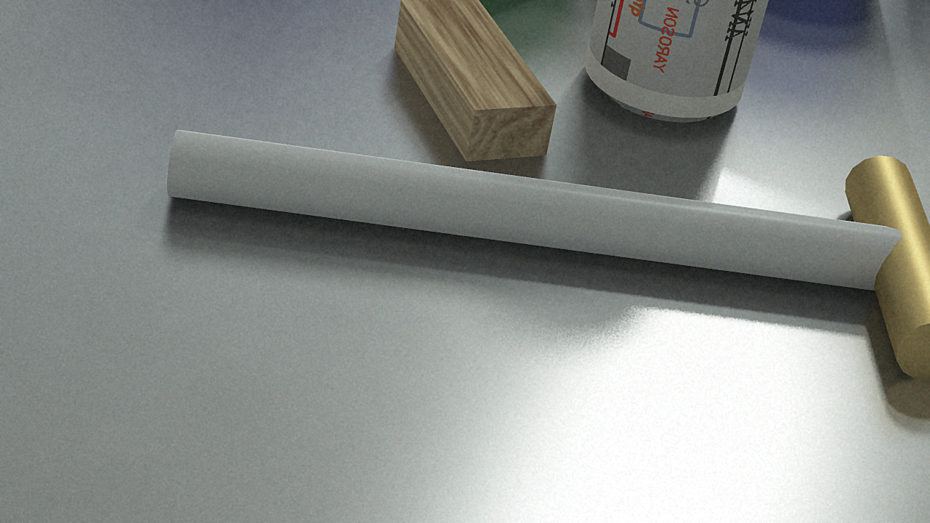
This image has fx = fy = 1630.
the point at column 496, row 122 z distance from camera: 65.3 cm.
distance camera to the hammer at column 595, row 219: 60.2 cm.
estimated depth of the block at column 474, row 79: 66.6 cm.
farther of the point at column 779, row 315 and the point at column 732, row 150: The point at column 732, row 150.
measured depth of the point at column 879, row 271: 61.0 cm.
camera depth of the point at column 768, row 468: 53.4 cm.
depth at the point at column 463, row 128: 65.9 cm.
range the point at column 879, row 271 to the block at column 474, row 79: 17.9 cm.
